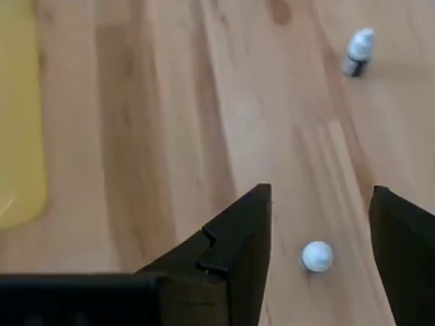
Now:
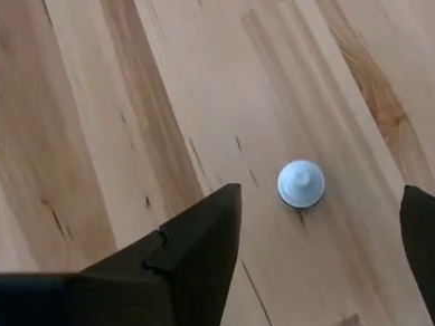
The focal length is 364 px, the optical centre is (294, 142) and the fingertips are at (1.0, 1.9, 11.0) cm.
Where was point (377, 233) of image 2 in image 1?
[358, 299]
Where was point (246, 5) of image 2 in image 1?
[294, 122]
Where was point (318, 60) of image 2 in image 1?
[337, 170]
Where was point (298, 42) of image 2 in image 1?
[325, 155]
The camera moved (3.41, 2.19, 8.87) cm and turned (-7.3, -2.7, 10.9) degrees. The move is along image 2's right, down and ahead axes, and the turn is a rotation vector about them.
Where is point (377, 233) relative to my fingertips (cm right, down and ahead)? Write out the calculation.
Match in image 1: (358, 299)
Lens distortion: small
Corrected for the turn = (358, 299) rotated by (7.3, 2.7, -10.9) degrees = (396, 232)
Shift in x = 396 - 377 = 19 px
Pixels from centre = 396 - 294 = 102 px
Depth = (focal length * move right - pixels from centre * move ahead) / shift = (364 * 3.41 - 102 * 8.87) / 19 = (1241.24 - 904.74) / 19 = 336.5 / 19 = 17.7 cm
Right of the camera = (x - centre x) * depth / focal length = (377 - 294) * 17.7 / 364 = 4.0 cm
Down from the camera = (y - centre y) * depth / focal length = (233 - 142) * 17.7 / 364 = 4.4 cm
From the fingertips = (right, down, depth) - fingertips = (4.0, 4.4, 17.7) - (1.0, 1.9, 11.0) = (3.0, 2.5, 6.7) cm
Between the fingers? no
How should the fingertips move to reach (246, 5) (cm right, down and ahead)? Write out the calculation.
Match in image 1: (294, 122)
Lens distortion: small
Corrected for the turn = (294, 122) rotated by (7.3, 2.7, -10.9) degrees = (303, 74)
Shift in y = 74 - 5 = 69 px
Pixels from centre = 74 - 142 = -68 px
Depth = (focal length * move down - pixels from centre * move ahead) / shift = (364 * 2.19 - (-68) * 8.87) / 69 = (797.16 - (-603.16)) / 69 = 1400.32 / 69 = 20.3 cm
Right of the camera = (x - centre x) * depth / focal length = (246 - 294) * 20.3 / 364 = -2.7 cm
Down from the camera = (y - centre y) * depth / focal length = (5 - 142) * 20.3 / 364 = -7.6 cm
From the fingertips = (right, down, depth) - fingertips = (-2.7, -7.6, 20.3) - (1.0, 1.9, 11.0) = (-3.7, -9.5, 9.3) cm
Between the fingers? no
